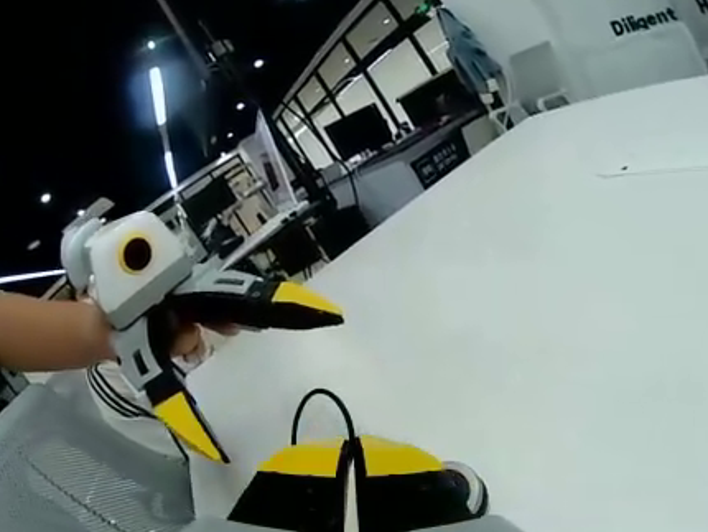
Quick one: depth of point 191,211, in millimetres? 3467 millimetres
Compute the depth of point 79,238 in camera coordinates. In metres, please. 0.200 metres
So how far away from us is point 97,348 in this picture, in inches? 9.9 inches
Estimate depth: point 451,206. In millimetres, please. 586 millimetres
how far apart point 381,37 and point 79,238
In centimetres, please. 399.9 centimetres
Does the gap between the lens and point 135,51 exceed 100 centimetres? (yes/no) yes
